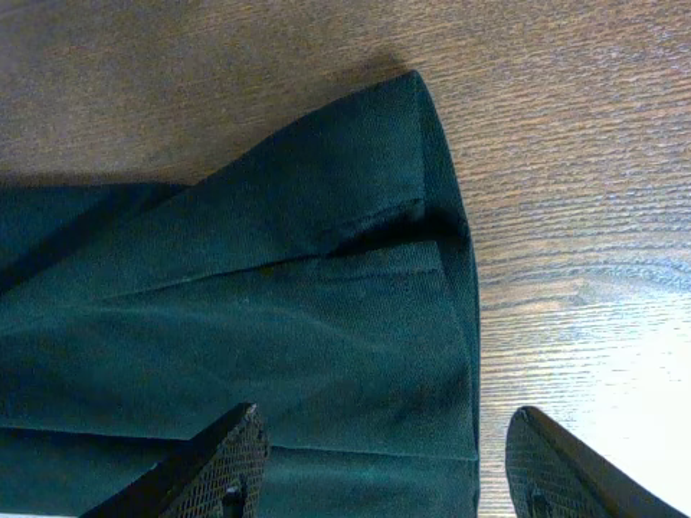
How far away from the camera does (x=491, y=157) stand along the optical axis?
7.07 inches

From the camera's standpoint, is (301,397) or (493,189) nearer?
(493,189)

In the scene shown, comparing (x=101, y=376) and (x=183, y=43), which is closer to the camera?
(x=183, y=43)

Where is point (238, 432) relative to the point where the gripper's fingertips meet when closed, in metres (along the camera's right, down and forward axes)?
(-0.027, -0.004, -0.010)

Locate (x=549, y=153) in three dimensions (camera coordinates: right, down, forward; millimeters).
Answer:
(78, -41, 173)

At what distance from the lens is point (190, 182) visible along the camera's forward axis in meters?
0.219

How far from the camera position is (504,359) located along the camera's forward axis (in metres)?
0.189

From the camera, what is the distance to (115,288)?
8.33 inches

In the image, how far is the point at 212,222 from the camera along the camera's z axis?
0.195 metres

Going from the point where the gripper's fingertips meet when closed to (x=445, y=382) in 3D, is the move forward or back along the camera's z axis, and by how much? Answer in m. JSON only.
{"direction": "forward", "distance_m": 0.092}

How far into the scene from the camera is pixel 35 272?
239 millimetres

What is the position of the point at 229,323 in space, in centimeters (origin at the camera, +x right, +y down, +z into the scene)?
(-5.0, 2.8, 20.8)

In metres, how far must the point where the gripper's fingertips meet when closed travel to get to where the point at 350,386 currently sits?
0.109

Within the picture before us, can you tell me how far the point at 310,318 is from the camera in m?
0.192

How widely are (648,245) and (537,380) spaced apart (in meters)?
0.068

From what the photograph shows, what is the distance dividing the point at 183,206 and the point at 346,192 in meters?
0.070

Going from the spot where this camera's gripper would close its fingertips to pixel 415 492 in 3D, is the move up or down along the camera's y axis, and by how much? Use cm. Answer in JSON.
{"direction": "down", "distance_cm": 6.8}

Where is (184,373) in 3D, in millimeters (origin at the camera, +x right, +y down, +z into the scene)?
(-74, 53, 224)

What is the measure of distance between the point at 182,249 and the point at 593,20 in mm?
182

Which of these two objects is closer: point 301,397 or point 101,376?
point 301,397

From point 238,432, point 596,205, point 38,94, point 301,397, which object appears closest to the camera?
point 238,432

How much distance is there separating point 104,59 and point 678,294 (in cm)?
26.5

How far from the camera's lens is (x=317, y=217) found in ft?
0.615

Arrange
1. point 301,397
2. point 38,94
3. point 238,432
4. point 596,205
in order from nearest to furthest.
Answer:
point 238,432
point 596,205
point 301,397
point 38,94

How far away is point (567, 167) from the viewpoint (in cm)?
17.2

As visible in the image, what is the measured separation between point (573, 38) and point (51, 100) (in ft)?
0.772

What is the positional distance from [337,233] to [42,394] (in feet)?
0.607
